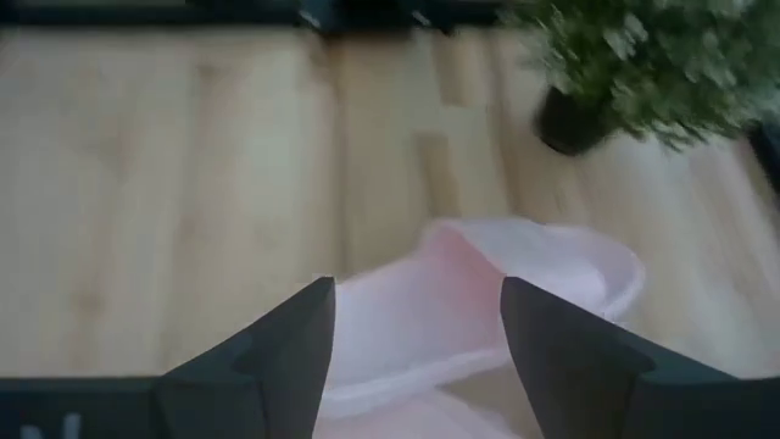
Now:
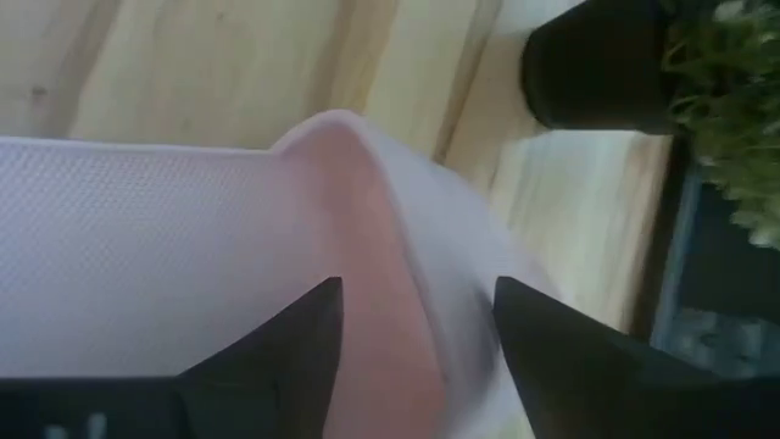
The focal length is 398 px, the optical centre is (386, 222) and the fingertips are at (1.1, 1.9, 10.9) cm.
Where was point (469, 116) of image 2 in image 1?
[521, 177]
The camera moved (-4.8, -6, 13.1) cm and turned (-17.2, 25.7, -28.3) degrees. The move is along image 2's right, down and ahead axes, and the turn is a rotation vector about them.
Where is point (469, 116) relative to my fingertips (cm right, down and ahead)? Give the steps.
In image 1: (521, 177)
Lens distortion: small
Corrected for the turn = (521, 177) rotated by (17.2, -25.7, 28.3) degrees = (381, 86)
Parallax in x = 381 − 469 = -88 px
Pixels from centre = 381 − 386 = -5 px
Depth = (focal length × move right − pixels from centre × move ahead) / parallax = (398 × (-4.8) − (-5) × 13.1) / (-88) = (-1910.4 − (-65.5)) / (-88) = -1844.9 / (-88) = 21.0 cm
Right of the camera = (x − centre x) × depth / focal length = (469 − 386) × 21.0 / 398 = 4.4 cm
Down from the camera = (y − centre y) × depth / focal length = (116 − 222) × 21.0 / 398 = -5.6 cm
From the fingertips = (right, down, depth) − fingertips = (4.4, -5.6, 21.0) − (1.1, 1.9, 10.9) = (3.3, -7.5, 10.1) cm
Is that point where the fingertips would close? no
